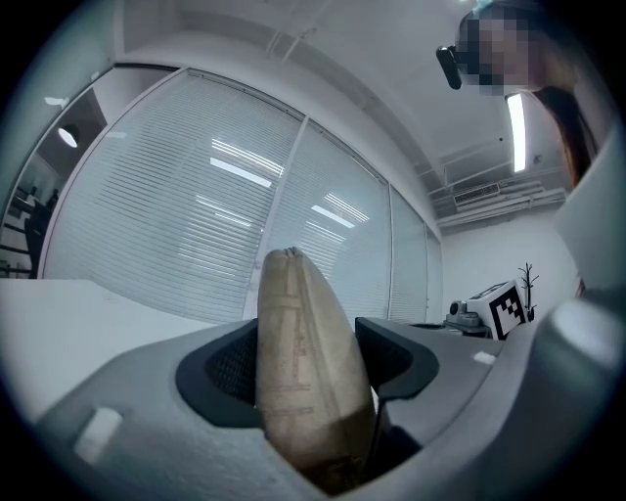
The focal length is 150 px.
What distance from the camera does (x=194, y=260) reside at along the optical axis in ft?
1.66

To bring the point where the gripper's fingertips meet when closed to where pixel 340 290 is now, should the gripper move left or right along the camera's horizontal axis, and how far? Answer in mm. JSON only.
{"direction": "right", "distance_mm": 168}

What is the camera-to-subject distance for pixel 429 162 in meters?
2.04

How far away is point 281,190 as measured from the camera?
760mm

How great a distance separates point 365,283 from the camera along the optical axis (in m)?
1.02

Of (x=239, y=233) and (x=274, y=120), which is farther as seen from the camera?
(x=274, y=120)

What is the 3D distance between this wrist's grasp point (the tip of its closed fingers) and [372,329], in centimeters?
4.8

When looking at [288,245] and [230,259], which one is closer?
[230,259]

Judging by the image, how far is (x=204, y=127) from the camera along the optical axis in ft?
1.89

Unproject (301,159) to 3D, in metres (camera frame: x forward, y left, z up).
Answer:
(0.905, 0.073, 0.600)

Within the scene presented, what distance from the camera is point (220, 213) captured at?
1.943 ft

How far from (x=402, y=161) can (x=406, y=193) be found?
0.70 meters

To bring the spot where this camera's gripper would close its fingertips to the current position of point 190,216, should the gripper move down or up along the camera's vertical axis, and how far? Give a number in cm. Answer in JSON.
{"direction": "up", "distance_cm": 18.7}

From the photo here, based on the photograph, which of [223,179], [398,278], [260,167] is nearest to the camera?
[223,179]

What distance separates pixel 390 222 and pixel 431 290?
1.50 m

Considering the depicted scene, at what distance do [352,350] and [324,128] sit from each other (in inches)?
57.40

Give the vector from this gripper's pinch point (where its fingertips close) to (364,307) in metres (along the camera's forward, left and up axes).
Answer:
(0.869, -0.361, -0.374)

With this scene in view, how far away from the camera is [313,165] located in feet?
3.12

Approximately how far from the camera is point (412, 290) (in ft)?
4.77

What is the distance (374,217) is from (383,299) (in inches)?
27.93

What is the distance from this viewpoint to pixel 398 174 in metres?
1.73

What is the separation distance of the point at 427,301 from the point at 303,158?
2366 millimetres

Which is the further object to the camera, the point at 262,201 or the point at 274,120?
the point at 274,120

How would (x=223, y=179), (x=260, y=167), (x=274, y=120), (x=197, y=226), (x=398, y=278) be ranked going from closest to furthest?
(x=197, y=226) < (x=223, y=179) < (x=260, y=167) < (x=274, y=120) < (x=398, y=278)

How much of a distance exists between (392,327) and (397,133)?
2.81 metres

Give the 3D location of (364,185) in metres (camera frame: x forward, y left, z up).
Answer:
(1.246, -0.471, 0.571)

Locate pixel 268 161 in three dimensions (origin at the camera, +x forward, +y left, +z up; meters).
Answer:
(0.765, 0.255, 0.498)
